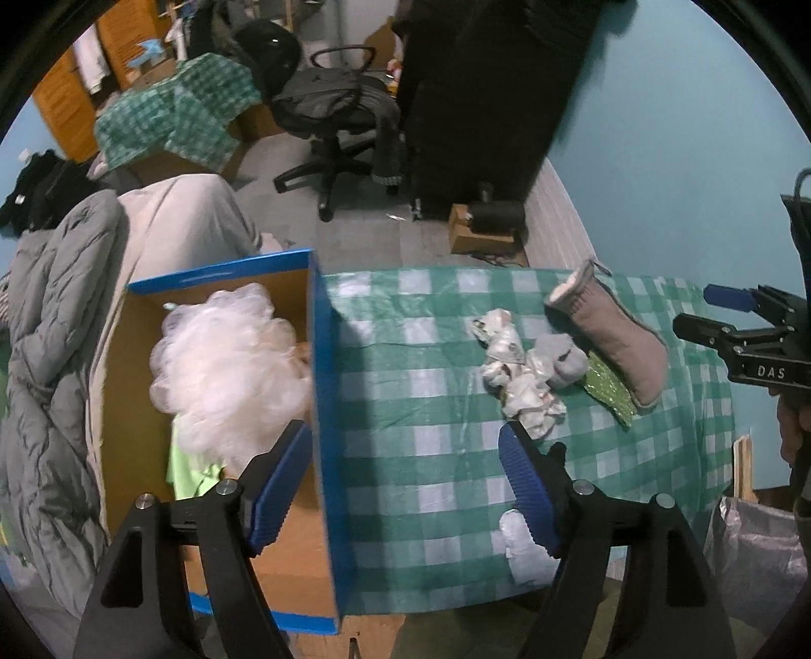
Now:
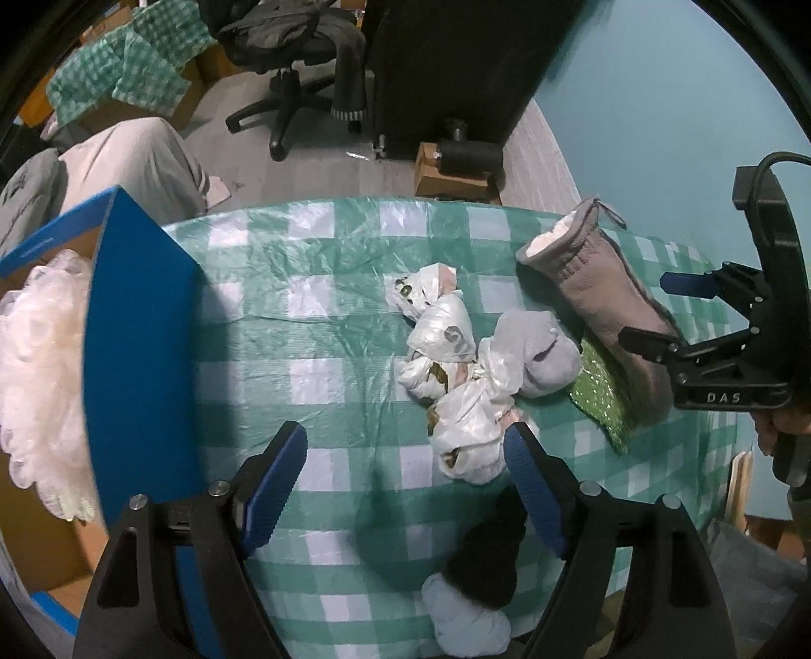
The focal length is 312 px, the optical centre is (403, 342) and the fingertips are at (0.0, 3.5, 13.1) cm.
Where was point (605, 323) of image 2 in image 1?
[603, 338]
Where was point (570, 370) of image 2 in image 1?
[581, 367]
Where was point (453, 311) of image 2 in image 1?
[512, 334]
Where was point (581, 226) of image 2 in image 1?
[582, 278]
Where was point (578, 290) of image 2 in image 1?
[583, 319]
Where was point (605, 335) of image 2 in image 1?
[604, 346]
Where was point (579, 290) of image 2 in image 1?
[583, 319]
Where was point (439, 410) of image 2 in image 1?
[508, 389]
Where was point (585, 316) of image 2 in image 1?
[589, 335]
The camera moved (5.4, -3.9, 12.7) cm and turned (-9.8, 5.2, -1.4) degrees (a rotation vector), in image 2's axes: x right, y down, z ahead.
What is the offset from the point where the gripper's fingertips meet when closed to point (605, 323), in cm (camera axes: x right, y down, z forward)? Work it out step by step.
In image 1: (603, 338)
Lens distortion: too large to triangulate
Depth by eye ≈ 18.6 cm
Right of the camera ≈ 14.3 cm
Down from the camera ≈ -1.3 cm
From the fingertips = (right, down, depth) − fingertips = (14.3, -1.3, 18.6) − (0.0, 3.5, 13.1) = (14.3, -4.8, 5.5) cm
Is that point where the fingertips would close? no
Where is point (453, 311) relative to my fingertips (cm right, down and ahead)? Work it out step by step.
In image 1: (512, 334)
Lens distortion: too large to triangulate
Depth by eye ≈ 17.7 cm
Right of the camera = (x − centre x) × depth ÷ focal length = (453 − 403) × 17.7 ÷ 312 = 2.8 cm
Down from the camera = (y − centre y) × depth ÷ focal length = (311 − 342) × 17.7 ÷ 312 = -1.8 cm
From the fingertips = (right, down, depth) − fingertips = (2.8, -1.8, 17.7) − (0.0, 3.5, 13.1) = (2.8, -5.3, 4.6) cm
Is that point where the fingertips would close? no
